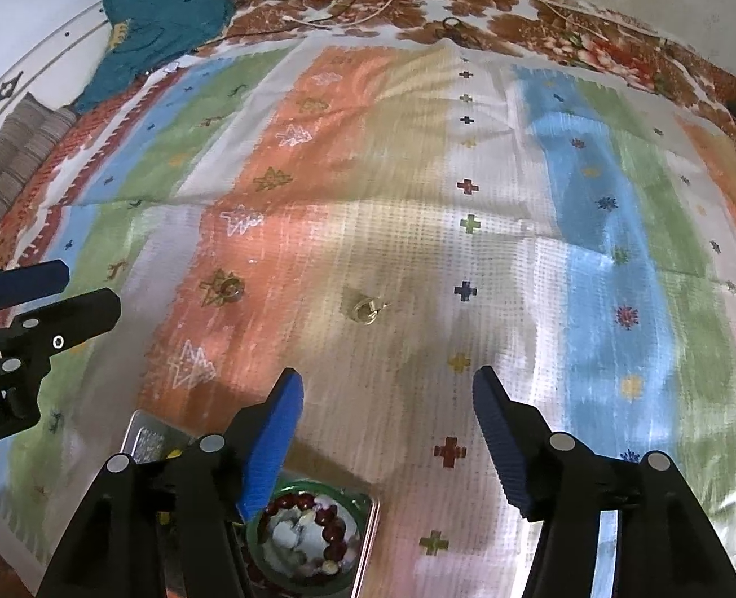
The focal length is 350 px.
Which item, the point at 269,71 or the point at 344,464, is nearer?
the point at 344,464

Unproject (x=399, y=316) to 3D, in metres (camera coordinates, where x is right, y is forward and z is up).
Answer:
(0.022, 0.244, -0.012)

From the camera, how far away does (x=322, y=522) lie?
6.93 inches

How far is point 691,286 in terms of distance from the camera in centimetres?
22.8

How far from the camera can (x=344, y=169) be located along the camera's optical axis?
0.314m

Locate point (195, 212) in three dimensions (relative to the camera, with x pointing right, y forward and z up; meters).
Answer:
(-0.161, 0.288, 0.079)

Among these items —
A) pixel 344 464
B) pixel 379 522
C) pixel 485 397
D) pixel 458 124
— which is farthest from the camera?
pixel 458 124

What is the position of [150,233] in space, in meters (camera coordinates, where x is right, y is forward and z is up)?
(-0.219, 0.294, 0.064)

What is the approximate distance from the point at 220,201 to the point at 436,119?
0.813 ft

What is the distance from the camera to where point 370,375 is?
0.745 ft

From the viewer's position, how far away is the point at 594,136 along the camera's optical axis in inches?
13.09

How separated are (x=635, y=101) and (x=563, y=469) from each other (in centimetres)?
65.3

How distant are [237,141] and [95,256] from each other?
0.693 ft

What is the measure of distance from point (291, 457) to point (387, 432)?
0.213 ft

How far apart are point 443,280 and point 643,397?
18.4 centimetres

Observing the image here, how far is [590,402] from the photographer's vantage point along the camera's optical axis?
19.8 cm

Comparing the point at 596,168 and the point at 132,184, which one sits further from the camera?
the point at 132,184

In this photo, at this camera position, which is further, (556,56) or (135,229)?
(556,56)

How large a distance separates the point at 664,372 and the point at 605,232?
0.440ft

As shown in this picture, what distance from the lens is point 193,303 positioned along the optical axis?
258 mm

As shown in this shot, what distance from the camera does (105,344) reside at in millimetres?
239

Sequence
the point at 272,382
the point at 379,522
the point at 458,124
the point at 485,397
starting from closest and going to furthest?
the point at 485,397
the point at 379,522
the point at 272,382
the point at 458,124

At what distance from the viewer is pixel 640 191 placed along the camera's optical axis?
28.9 centimetres
